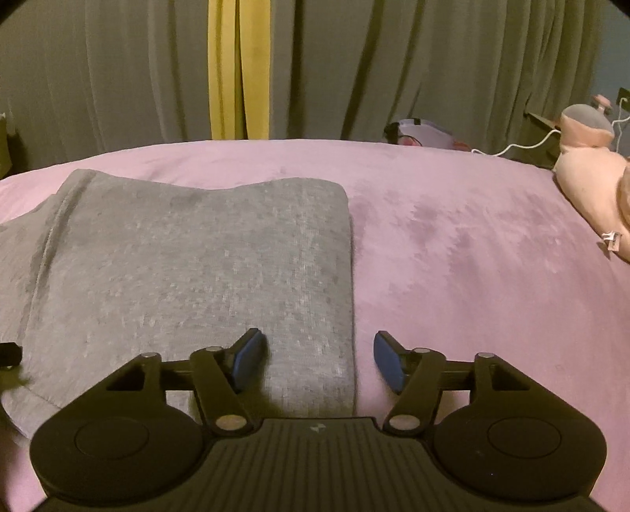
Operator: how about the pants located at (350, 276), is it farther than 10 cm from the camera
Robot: yes
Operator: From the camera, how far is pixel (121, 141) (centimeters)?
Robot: 97.3
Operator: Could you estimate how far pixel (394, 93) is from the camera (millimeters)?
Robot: 948
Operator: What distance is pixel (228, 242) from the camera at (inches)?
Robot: 8.6
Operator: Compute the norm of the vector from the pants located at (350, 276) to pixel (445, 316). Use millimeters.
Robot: 72
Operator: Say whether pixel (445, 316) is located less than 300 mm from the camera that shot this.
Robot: yes
